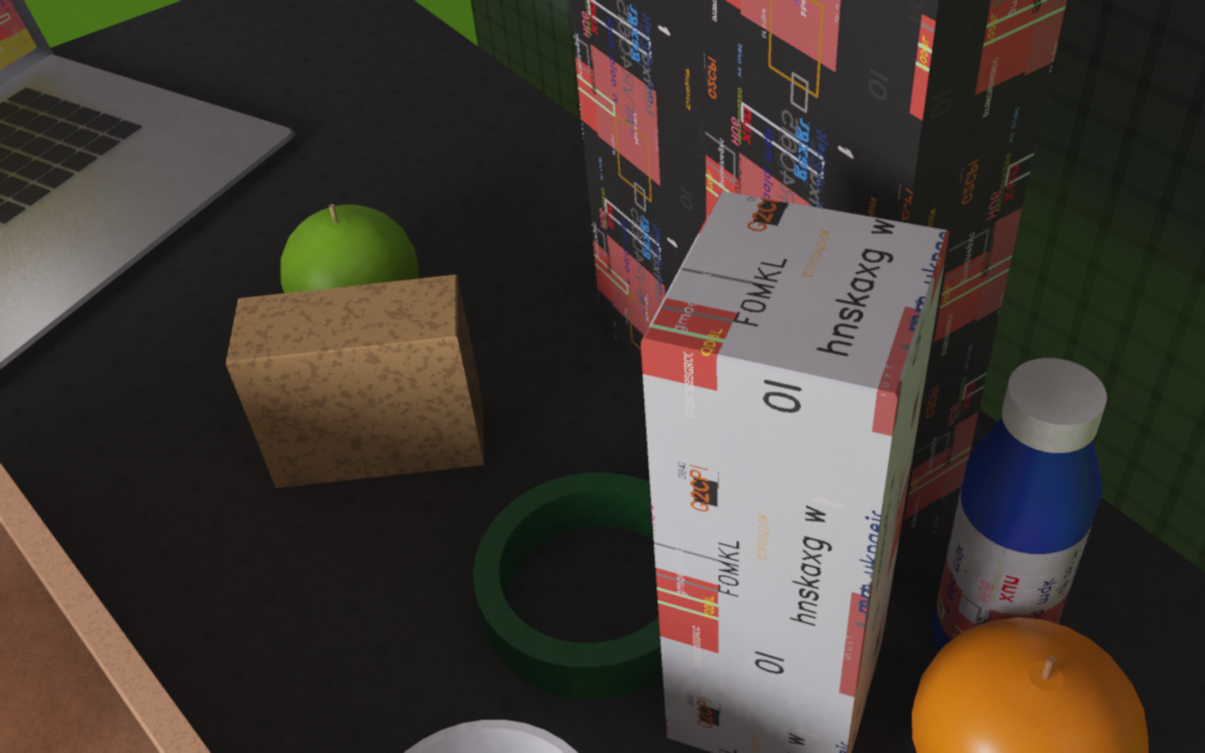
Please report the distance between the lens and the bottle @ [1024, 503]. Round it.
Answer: roughly 40 cm
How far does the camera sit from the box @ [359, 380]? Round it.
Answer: roughly 53 cm
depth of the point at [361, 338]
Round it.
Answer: roughly 52 cm
